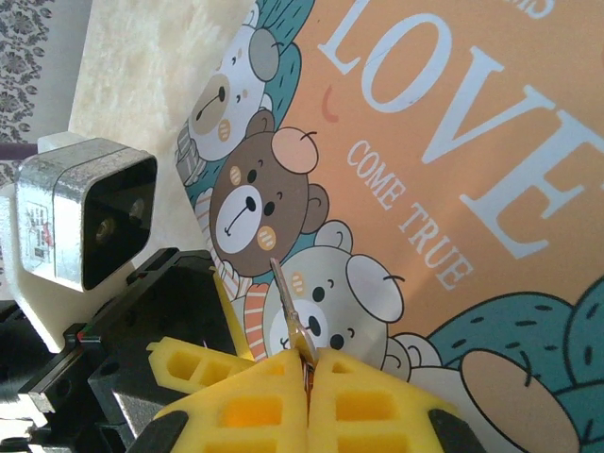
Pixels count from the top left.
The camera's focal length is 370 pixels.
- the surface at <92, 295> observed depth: 153 millimetres
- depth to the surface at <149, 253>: 332 millimetres
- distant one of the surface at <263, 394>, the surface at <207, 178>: The surface at <207, 178>
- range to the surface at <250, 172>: 116 millimetres
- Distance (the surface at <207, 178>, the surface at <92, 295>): 71 millimetres
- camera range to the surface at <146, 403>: 106 millimetres
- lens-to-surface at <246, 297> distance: 118 millimetres
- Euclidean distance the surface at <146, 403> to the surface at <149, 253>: 245 millimetres
